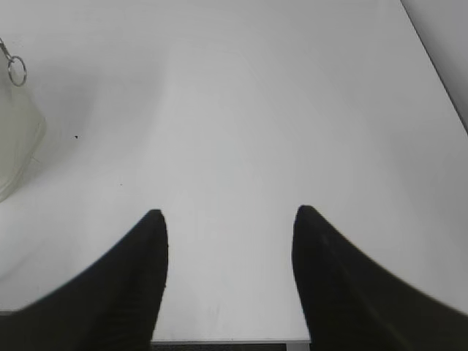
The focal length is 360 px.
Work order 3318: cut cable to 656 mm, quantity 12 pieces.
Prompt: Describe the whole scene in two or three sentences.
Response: A plain, pale grey-white surface fills most of the view, with a few tiny dark specks on its left side. Two dark gripper fingers reach in from the bottom edge. At the upper left, part of a pale object with a small metallic ring-like piece is cut off by the edge of the picture.

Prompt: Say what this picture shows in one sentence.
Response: It shows a mostly empty pale surface seen from above two dark gripper fingers, with a pale object partly in view at the left edge.

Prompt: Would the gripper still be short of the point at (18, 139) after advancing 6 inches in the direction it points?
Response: yes

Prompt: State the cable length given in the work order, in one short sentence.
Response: The cable length is 656 mm.

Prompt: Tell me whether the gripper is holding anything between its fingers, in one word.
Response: No

